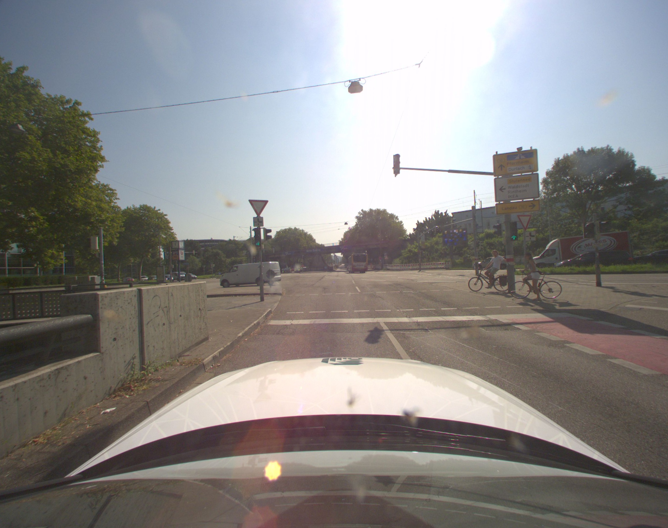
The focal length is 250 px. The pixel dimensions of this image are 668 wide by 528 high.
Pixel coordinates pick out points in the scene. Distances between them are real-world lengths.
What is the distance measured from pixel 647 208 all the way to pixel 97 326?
42.2 metres

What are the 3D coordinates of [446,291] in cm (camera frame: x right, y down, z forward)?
(542, 142, 1255)

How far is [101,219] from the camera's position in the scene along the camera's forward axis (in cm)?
2014

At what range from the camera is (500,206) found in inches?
427

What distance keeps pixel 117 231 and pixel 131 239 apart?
32567mm

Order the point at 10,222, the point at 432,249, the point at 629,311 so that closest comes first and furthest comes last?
1. the point at 629,311
2. the point at 10,222
3. the point at 432,249

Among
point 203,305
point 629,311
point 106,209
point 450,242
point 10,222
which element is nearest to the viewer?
point 203,305

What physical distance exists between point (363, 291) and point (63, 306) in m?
11.0

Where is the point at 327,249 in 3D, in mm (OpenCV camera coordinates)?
(-3047, -3682, 69516)

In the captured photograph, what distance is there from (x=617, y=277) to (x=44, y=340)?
83.0 ft

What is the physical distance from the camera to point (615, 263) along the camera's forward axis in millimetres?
19088

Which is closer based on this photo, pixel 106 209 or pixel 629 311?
pixel 629 311

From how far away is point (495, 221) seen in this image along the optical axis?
66873 millimetres

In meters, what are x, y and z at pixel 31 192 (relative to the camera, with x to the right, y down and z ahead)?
(-19.63, -4.41, 15.94)

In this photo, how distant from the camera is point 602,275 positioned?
16.6 metres

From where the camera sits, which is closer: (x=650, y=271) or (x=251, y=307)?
(x=251, y=307)

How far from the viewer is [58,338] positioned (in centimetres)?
587

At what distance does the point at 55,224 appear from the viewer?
58.3 feet

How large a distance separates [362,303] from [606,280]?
14982 mm

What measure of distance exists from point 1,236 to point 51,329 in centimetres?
1666

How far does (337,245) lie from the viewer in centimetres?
6682

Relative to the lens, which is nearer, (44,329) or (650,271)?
(44,329)

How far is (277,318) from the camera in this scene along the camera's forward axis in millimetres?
7215
